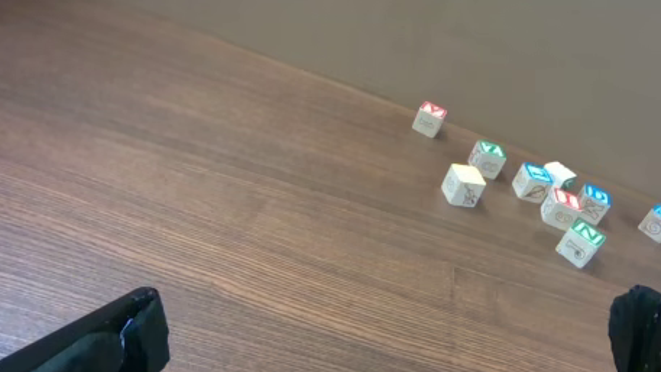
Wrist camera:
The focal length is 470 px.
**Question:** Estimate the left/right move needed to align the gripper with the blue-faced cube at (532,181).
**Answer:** Right by 5.8 inches.

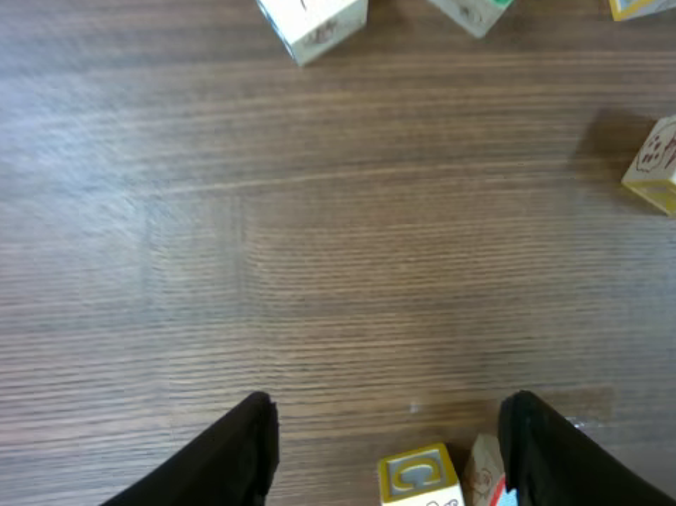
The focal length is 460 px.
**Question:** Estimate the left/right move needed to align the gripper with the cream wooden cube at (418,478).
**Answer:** Right by 0.4 inches.

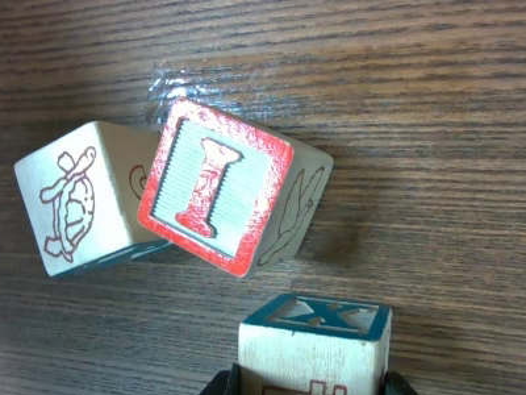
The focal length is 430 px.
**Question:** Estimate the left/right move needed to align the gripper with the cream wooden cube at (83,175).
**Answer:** Left by 2.1 inches.

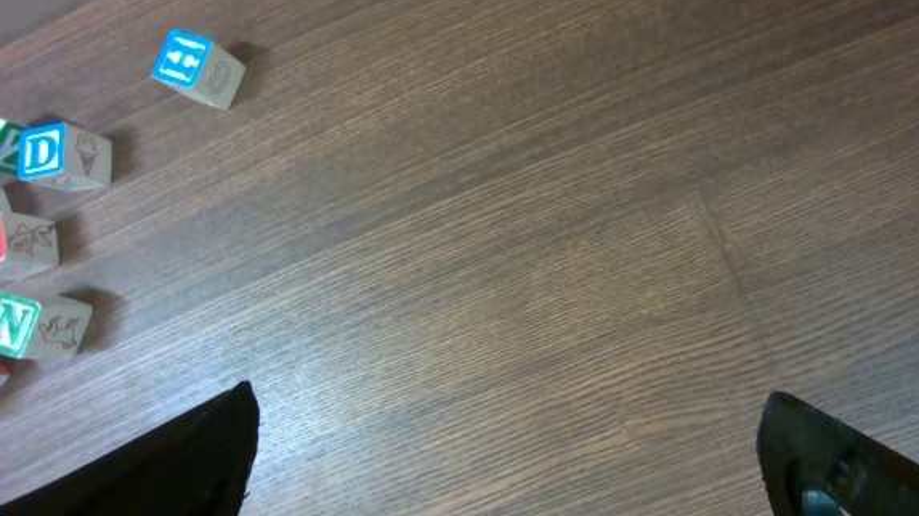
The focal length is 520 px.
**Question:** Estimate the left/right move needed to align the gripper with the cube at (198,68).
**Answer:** Left by 6.8 inches.

